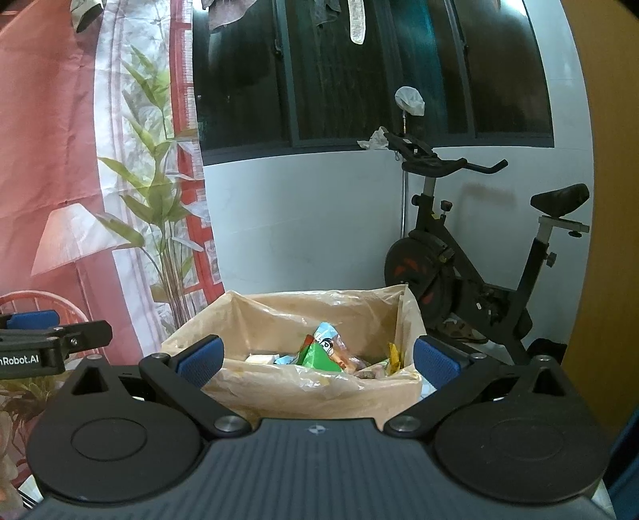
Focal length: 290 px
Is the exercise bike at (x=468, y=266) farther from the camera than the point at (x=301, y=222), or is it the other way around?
the point at (x=301, y=222)
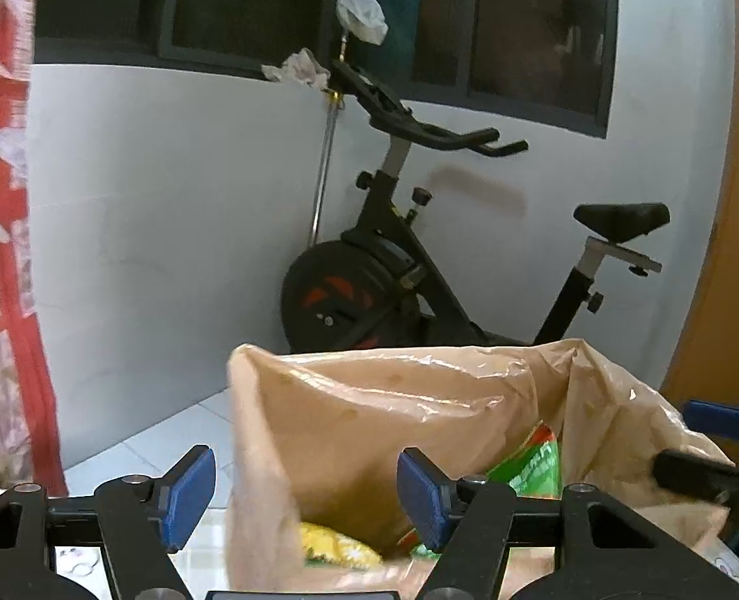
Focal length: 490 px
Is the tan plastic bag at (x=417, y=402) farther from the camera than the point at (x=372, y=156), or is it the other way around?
the point at (x=372, y=156)
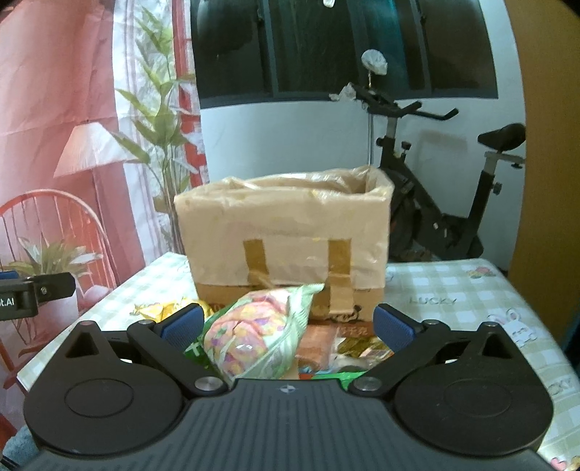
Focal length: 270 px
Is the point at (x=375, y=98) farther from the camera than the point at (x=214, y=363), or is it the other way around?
the point at (x=375, y=98)
